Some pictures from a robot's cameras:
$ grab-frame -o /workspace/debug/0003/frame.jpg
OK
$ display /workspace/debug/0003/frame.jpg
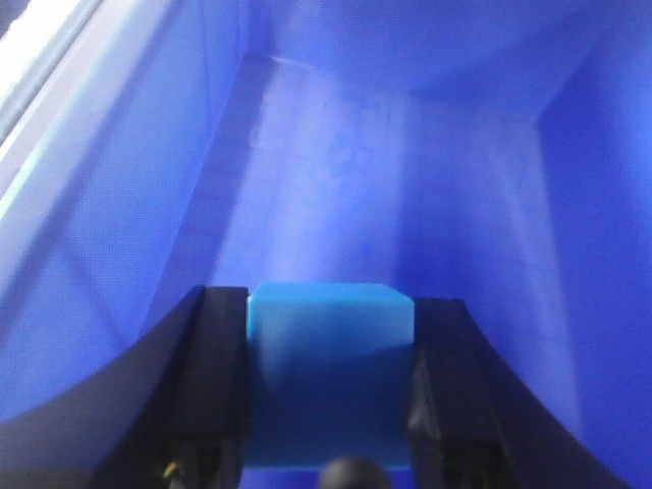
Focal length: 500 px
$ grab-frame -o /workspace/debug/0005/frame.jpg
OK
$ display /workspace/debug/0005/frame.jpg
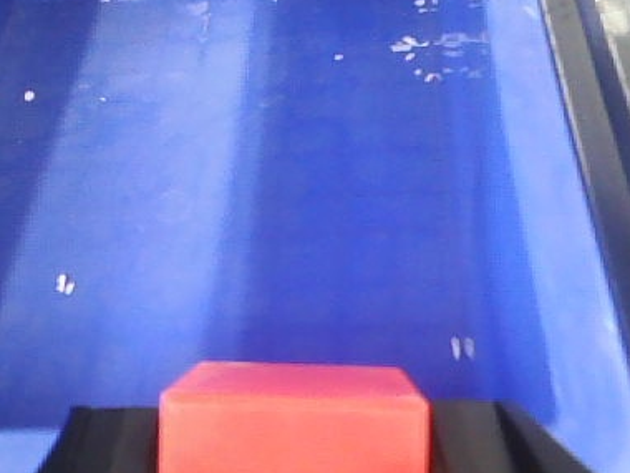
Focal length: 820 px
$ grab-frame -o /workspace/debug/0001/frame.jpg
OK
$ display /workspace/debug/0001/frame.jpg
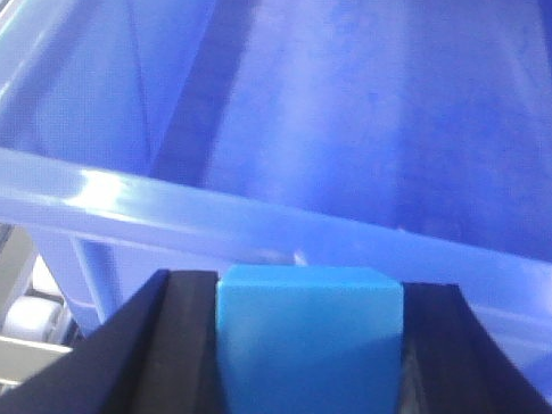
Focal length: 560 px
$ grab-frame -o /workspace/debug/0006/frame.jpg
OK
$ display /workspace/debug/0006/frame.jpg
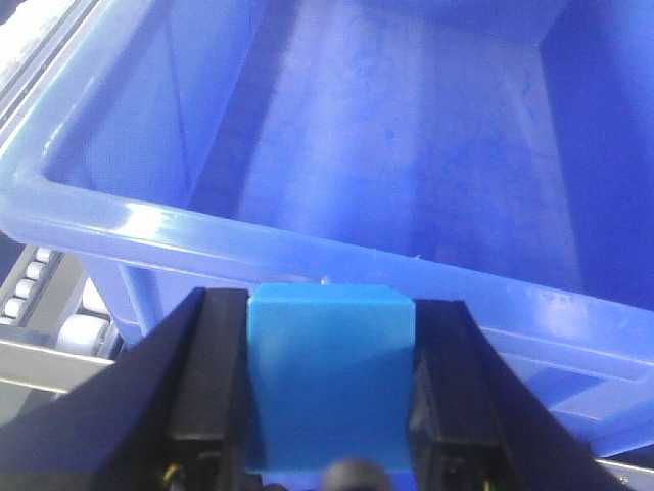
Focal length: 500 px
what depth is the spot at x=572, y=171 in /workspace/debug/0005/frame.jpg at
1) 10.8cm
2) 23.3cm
2) 23.3cm
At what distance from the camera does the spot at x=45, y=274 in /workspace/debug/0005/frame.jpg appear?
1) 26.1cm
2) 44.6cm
2) 44.6cm
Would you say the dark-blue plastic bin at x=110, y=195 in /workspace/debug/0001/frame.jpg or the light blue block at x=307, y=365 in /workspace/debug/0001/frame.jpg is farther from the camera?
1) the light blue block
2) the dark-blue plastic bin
2) the dark-blue plastic bin
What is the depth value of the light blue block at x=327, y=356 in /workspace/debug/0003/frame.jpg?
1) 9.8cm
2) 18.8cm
1) 9.8cm
